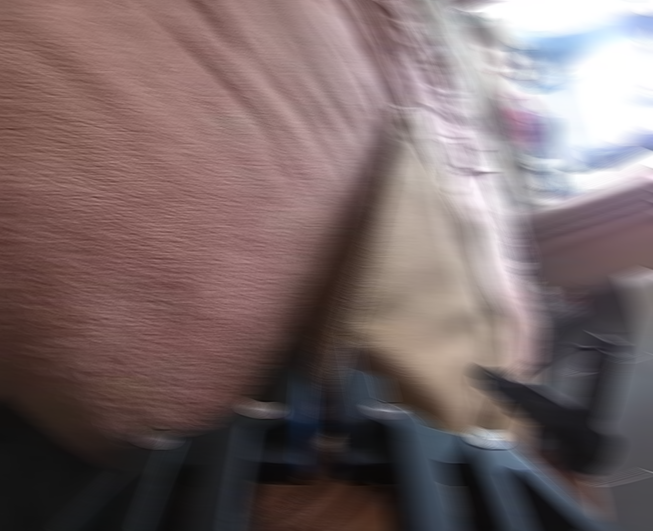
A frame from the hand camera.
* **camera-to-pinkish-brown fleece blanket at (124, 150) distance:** 8.1cm
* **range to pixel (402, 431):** 7.1cm
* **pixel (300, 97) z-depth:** 17.8cm
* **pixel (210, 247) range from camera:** 10.2cm
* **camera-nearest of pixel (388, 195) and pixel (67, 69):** Pixel (67, 69)
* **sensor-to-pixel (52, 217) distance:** 6.1cm
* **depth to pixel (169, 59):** 10.1cm
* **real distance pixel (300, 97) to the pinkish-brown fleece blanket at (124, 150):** 12.5cm
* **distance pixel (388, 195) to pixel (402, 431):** 15.7cm
